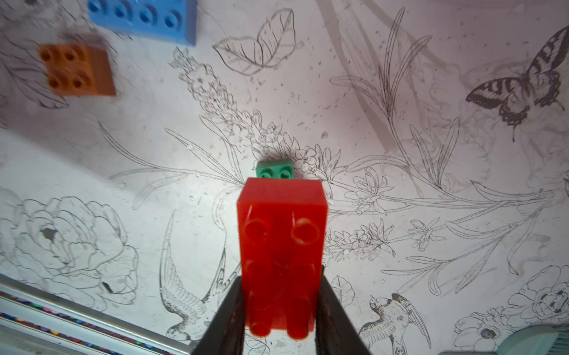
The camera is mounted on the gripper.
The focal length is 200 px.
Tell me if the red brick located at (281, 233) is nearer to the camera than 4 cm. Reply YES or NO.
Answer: NO
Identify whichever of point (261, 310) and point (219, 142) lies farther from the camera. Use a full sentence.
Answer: Depth comparison of point (261, 310) and point (219, 142): the farther is point (219, 142).
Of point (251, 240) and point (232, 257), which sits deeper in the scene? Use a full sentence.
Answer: From the camera's viewpoint, the farther of point (251, 240) and point (232, 257) is point (232, 257).
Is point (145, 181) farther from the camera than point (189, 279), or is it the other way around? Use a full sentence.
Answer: In terms of distance to the camera, between point (145, 181) and point (189, 279) the larger belongs to point (189, 279).
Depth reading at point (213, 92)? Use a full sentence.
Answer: The camera depth at point (213, 92) is 16.7 cm.
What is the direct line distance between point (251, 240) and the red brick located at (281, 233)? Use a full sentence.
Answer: A string stretched from point (251, 240) to the red brick located at (281, 233) would measure 1.1 cm.
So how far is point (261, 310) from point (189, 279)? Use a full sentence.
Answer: Point (261, 310) and point (189, 279) sit about 17.5 cm from each other.
